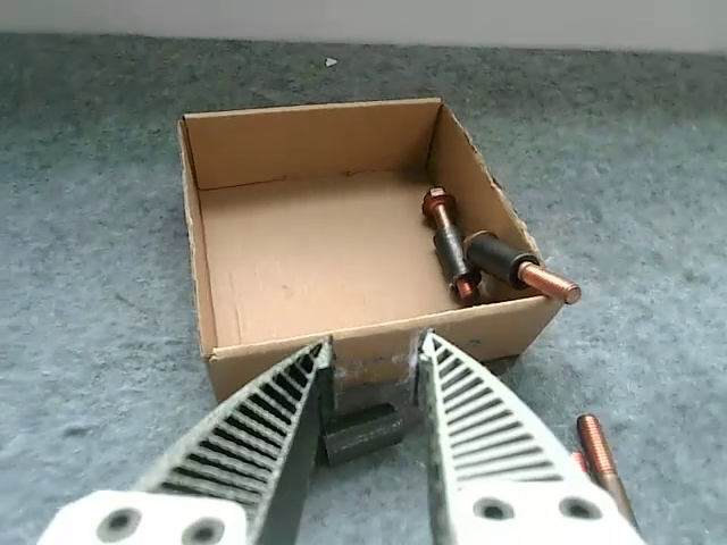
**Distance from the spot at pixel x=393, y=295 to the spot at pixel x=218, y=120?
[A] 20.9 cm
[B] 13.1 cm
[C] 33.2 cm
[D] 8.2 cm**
B

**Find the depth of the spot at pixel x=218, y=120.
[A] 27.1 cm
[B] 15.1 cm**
A

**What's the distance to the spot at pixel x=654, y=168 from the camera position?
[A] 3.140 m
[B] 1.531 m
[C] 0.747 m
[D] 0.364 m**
D

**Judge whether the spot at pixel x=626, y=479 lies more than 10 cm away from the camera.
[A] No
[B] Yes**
B

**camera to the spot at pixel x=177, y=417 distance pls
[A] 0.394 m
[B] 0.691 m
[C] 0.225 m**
C

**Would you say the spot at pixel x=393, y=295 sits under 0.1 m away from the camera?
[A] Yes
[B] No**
B

